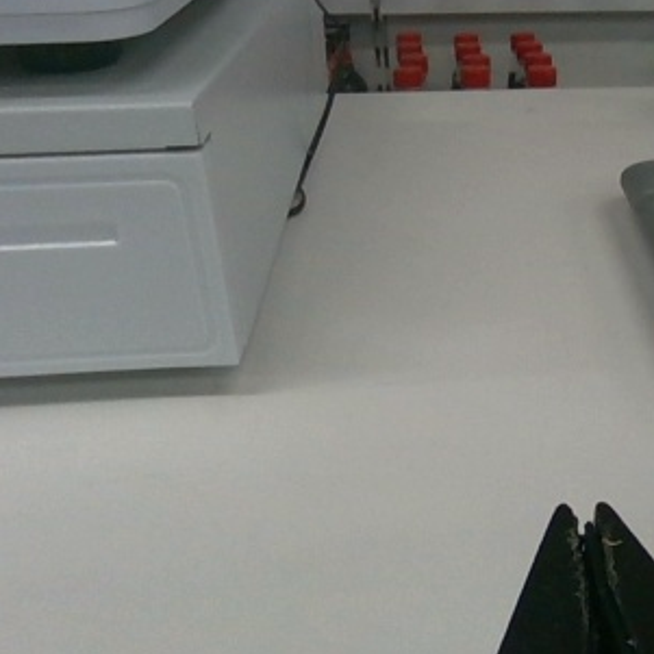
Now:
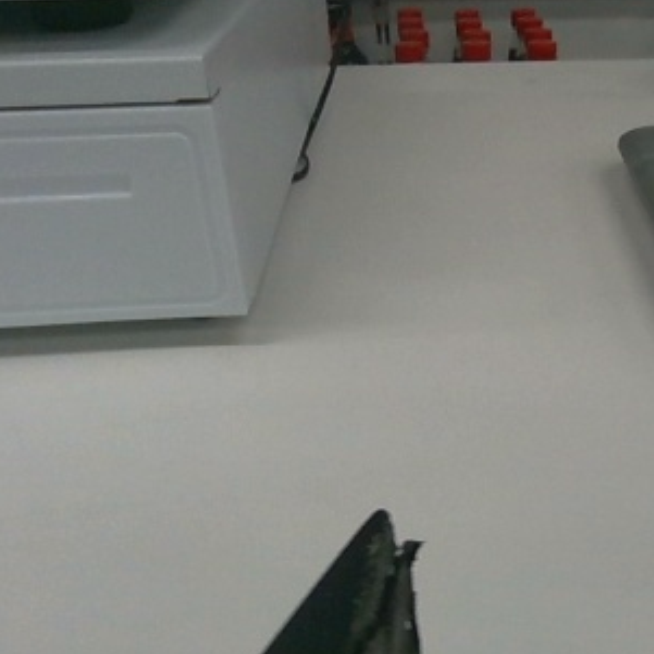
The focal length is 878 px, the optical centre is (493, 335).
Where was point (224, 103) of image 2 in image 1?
[215, 148]
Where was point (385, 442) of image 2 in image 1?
[380, 501]
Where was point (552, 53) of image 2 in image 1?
[552, 78]
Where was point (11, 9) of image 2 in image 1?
out of view
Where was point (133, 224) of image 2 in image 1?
[120, 273]
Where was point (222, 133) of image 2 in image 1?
[213, 179]
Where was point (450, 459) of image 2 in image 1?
[448, 521]
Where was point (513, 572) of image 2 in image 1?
hidden
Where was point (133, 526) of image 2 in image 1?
[115, 597]
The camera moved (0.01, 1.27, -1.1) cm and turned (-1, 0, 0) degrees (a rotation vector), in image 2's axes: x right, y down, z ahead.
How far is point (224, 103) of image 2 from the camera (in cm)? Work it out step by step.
In image 1: (215, 148)
Lens distortion: small
With the camera's turn undone = (215, 148) rotated by (1, 0, 0) degrees = (214, 132)
Shift in y = 132 − 103 = 29 px
Pixels from centre = 132 − 335 = -203 px
Depth = (focal length × move down − pixels from centre × move ahead) / shift = (878 × 1.27 − (-203) × (-1.1)) / 29 = (1115.06 − 223.3) / 29 = 891.76 / 29 = 30.8 cm
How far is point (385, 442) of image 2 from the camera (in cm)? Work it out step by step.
In image 1: (380, 501)
Lens distortion: small
With the camera's turn undone = (380, 501) rotated by (1, 0, 0) degrees = (380, 485)
Shift in y = 485 − 442 = 43 px
Pixels from centre = 485 − 335 = 150 px
Depth = (focal length × move down − pixels from centre × move ahead) / shift = (878 × 1.27 − 150 × (-1.1)) / 43 = (1115.06 − (-165)) / 43 = 1280.06 / 43 = 29.8 cm
